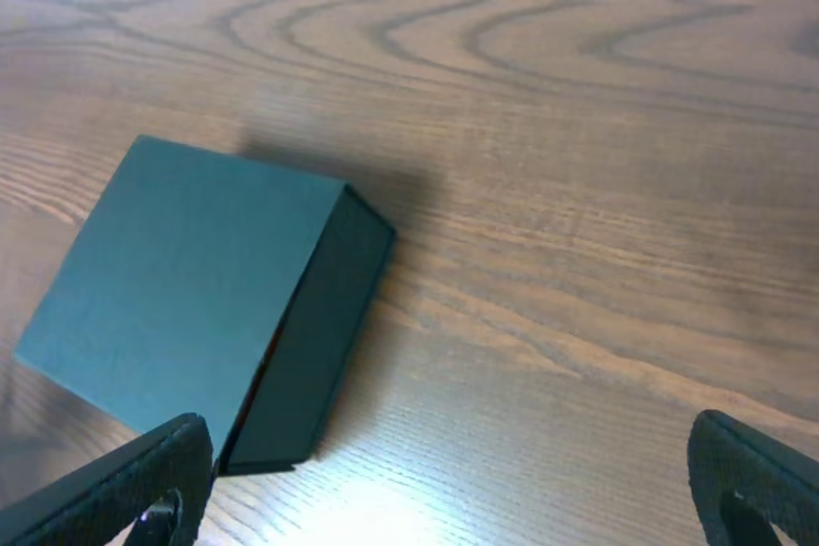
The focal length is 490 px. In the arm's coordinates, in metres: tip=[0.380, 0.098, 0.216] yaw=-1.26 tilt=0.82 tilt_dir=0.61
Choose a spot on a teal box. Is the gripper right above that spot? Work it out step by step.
Teal box: pixel (202, 308)
Where the gripper would land: (556, 450)
Offset right in the picture ≈ -0.198 m
Offset up in the picture ≈ 0.080 m
Picture right, in the arm's axes = (cos(yaw), sin(yaw)) = (cos(-1.26), sin(-1.26)) = (0.306, -0.952)
Picture up, in the arm's axes = (-sin(yaw), cos(yaw)) = (0.952, 0.306)
Move = offset right × picture right + offset up × picture up = -0.198 × (0.306, -0.952) + 0.080 × (0.952, 0.306) = (0.016, 0.213) m
Target = tip + move = (0.380, 0.098) + (0.016, 0.213) = (0.396, 0.311) m
Distance to move = √(0.016² + 0.213²) = 0.214 m
Lined up (within 0.02 m)? 0.214 ≥ 0.02, so no
